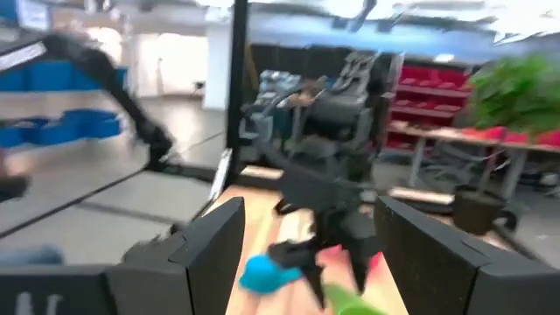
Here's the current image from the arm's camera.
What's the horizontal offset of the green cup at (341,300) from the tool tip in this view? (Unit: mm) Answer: 67 right
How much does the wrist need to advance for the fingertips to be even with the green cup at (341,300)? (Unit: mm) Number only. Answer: 182
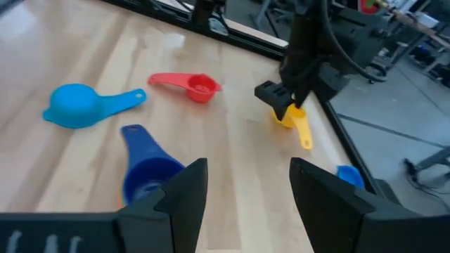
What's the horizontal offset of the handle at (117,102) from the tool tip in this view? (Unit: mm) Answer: 179 left
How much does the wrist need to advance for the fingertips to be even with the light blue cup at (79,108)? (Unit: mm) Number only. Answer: 192
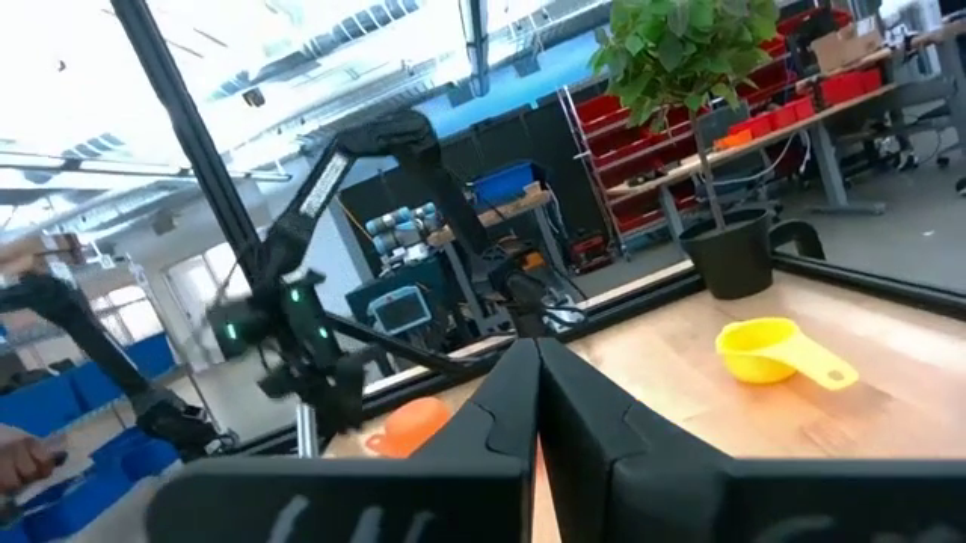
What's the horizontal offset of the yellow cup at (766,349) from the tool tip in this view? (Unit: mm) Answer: 234 right
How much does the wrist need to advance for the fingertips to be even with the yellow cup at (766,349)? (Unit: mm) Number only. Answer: 280
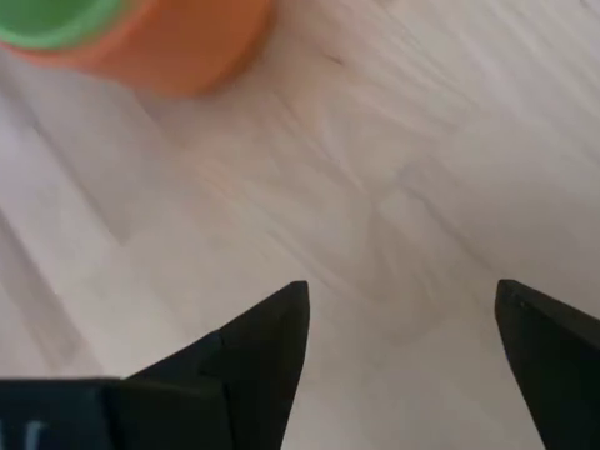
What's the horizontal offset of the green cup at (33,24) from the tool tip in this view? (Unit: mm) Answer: 97 left
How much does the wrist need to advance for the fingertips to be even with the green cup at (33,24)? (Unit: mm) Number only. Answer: 22
